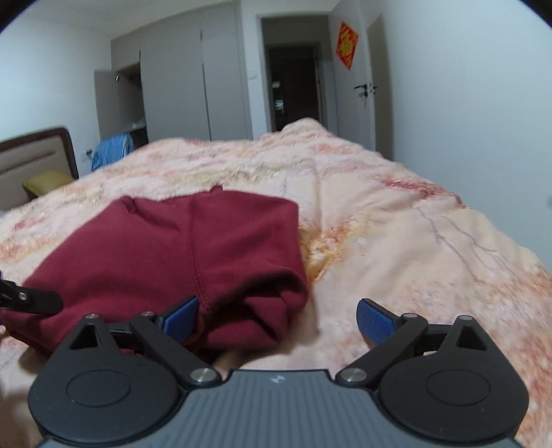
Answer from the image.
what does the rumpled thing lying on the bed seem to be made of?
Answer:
soft fabric
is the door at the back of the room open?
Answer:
yes, it's standing open.
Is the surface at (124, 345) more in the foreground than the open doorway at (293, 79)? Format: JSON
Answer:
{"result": true}
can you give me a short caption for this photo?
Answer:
a dark red garment on a floral bedspread
